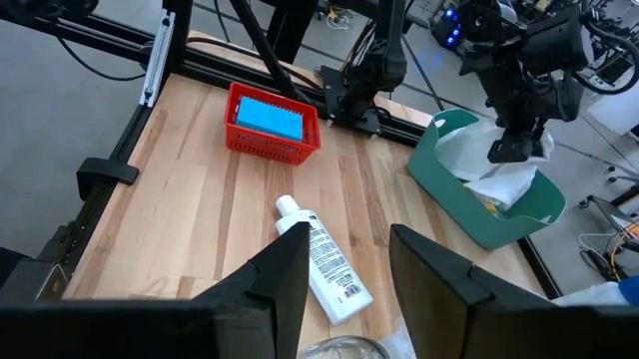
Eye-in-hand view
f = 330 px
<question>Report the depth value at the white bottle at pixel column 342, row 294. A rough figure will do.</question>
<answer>384 millimeters.</answer>
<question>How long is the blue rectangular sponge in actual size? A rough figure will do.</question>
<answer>103 millimeters.</answer>
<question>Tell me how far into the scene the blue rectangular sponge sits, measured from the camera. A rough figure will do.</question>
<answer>504 millimeters.</answer>
